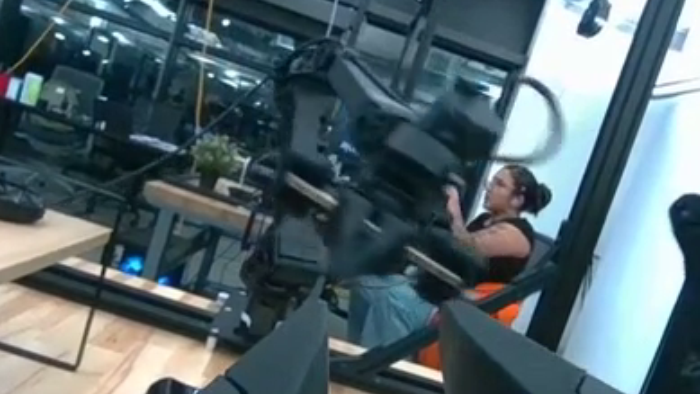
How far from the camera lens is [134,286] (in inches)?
33.32

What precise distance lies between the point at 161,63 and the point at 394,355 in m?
3.91

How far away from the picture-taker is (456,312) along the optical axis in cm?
10.1

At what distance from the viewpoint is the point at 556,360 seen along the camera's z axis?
79 millimetres

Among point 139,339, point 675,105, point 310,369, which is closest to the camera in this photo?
point 310,369

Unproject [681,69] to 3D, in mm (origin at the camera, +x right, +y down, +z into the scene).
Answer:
(2062, -792, 3718)

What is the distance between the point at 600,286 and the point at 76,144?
12.066ft

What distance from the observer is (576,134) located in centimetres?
395.4

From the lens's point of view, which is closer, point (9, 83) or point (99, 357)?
point (99, 357)

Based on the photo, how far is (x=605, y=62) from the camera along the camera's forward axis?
12.991 feet

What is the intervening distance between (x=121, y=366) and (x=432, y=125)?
41.4cm

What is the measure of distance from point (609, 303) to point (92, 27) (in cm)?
402.4

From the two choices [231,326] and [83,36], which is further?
[83,36]

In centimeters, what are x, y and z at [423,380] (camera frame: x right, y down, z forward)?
(10.4, 26.1, 81.7)

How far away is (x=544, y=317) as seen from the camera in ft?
2.55

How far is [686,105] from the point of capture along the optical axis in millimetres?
3744

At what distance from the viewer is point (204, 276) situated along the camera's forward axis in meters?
2.99

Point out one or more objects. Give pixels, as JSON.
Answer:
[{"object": "seated person", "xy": [486, 252]}]
